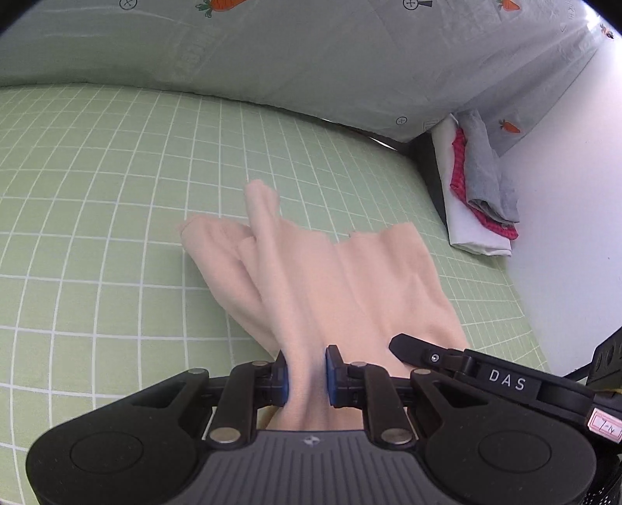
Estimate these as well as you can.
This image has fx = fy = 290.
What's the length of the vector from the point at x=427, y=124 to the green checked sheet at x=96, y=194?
About 27.1 in
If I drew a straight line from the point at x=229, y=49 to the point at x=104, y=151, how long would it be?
About 9.8 in
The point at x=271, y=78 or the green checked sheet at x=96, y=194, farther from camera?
The point at x=271, y=78
